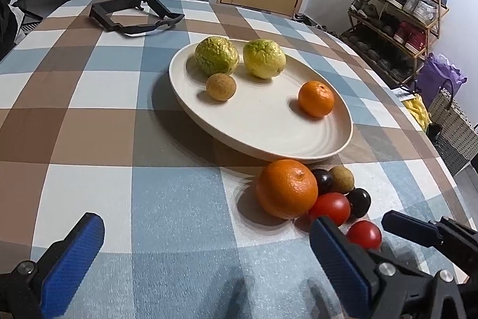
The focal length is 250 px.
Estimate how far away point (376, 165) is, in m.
0.233
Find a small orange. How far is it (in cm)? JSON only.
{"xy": [285, 188], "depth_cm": 14.6}
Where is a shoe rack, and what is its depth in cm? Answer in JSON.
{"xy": [385, 5], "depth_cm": 113.4}
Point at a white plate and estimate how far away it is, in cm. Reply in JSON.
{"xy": [263, 123], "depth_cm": 23.2}
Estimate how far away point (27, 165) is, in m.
0.152
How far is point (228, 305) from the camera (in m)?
0.120
